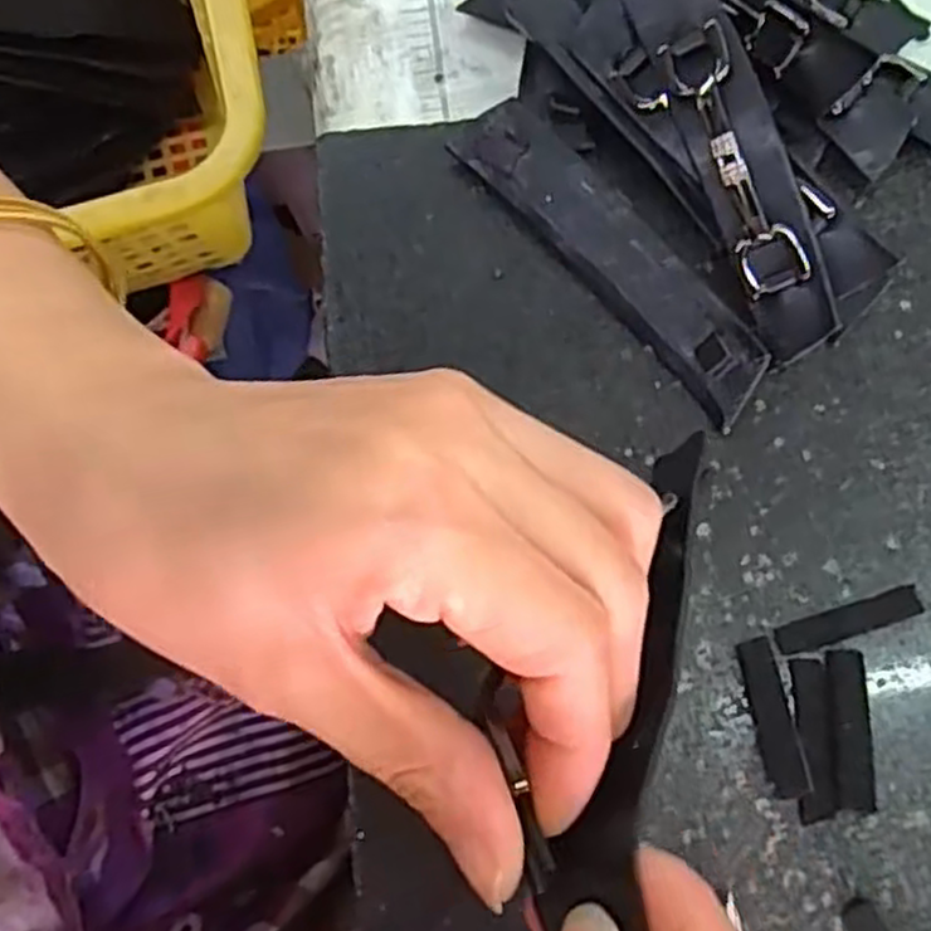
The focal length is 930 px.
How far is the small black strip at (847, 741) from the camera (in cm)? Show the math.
Endpoints: (845, 648), (858, 814)
Physical size: about 4.3 cm
Apparent size = sqrt((858 - 845)^2 + (814 - 648)^2) = 167 px
Depth = focal length * physical size / apparent size = 930 * 4.3 / 167 = 23.9 cm
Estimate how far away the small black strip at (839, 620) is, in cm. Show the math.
Endpoints: (775, 646), (920, 598)
Physical size: about 4.1 cm
Apparent size = sqrt((920 - 775)^2 + (646 - 598)^2) = 153 px
Depth = focal length * physical size / apparent size = 930 * 4.1 / 153 = 24.9 cm
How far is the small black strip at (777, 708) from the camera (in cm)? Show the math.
Endpoints: (752, 638), (794, 800)
Physical size: about 4.4 cm
Apparent size = sqrt((794 - 752)^2 + (800 - 638)^2) = 167 px
Depth = focal length * physical size / apparent size = 930 * 4.4 / 167 = 24.5 cm
